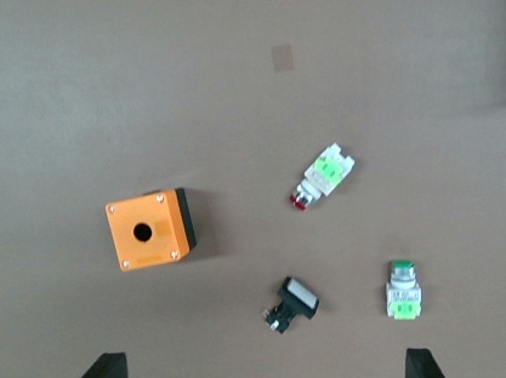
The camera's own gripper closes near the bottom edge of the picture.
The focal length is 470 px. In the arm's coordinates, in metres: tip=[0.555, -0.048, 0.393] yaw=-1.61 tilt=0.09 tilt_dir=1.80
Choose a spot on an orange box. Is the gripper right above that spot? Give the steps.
Orange box: at (152, 227)
Going straight down, the gripper lands at: (322, 197)
Offset right in the image ≈ -0.185 m
Offset up in the image ≈ -0.023 m
Image right, in the arm's axes = (cos(yaw), sin(yaw)) = (cos(-1.61), sin(-1.61)) = (-0.039, -0.999)
Image up, in the arm's axes = (-sin(yaw), cos(yaw)) = (0.999, -0.039)
Move = offset right * image right + offset up * image up = -0.185 * (-0.039, -0.999) + (-0.023) * (0.999, -0.039) = (-0.016, 0.186) m
Target = tip + move = (0.555, -0.048) + (-0.016, 0.186) = (0.539, 0.138) m
Length of the move = sqrt((-0.016)^2 + 0.186^2) = 0.187 m
Lined up (within 0.02 m)? 0.187 >= 0.02, so no
